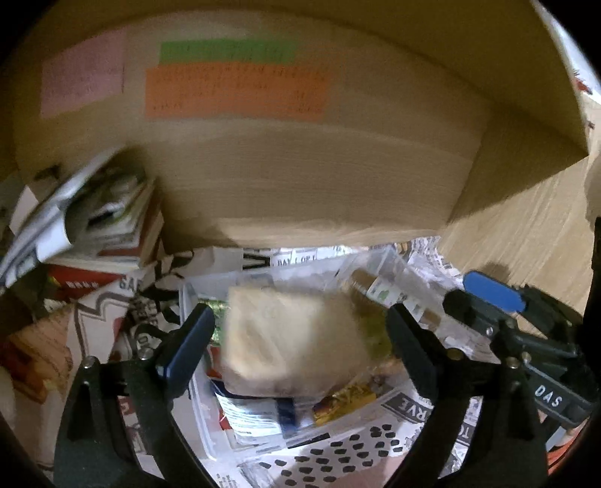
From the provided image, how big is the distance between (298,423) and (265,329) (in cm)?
6.8

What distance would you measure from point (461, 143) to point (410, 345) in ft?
1.25

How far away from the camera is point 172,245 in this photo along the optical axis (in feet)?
0.97

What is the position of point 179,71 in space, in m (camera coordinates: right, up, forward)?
(-0.125, 0.176, 0.163)

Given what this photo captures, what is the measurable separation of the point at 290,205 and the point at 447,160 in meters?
0.28

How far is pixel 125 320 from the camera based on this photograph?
192mm

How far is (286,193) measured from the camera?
296mm

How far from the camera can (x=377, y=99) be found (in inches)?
9.24

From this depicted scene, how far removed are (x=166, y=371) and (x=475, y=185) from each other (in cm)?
48.7

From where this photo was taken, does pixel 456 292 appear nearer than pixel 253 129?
Yes

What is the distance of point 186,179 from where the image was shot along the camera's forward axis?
0.25m

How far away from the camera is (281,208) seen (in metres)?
0.31

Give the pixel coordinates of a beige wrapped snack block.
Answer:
(292, 345)

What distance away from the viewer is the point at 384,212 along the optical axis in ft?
1.18

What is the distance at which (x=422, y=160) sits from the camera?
1.010 feet

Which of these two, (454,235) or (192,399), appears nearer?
(192,399)

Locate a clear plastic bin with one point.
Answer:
(195,378)

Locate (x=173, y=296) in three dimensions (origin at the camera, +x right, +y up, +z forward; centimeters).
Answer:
(-15.3, -6.4, 24.2)

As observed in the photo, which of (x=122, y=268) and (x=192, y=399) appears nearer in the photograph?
(x=192, y=399)
